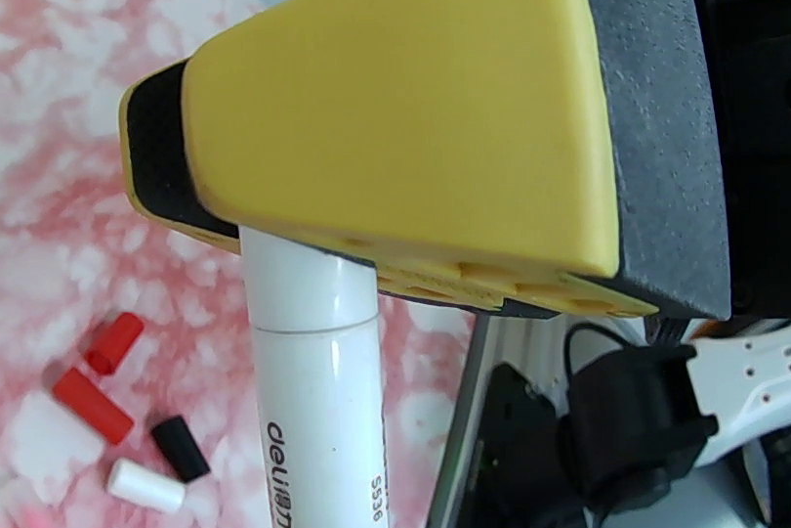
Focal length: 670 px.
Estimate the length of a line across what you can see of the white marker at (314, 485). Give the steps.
Actual span: about 1.3 cm
Edge pixels: (268, 490), (385, 478)
Span in pixels = sqrt((385 - 268)^2 + (490 - 478)^2) = 118 px
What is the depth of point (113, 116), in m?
0.377
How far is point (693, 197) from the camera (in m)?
0.067
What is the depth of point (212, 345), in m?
0.337
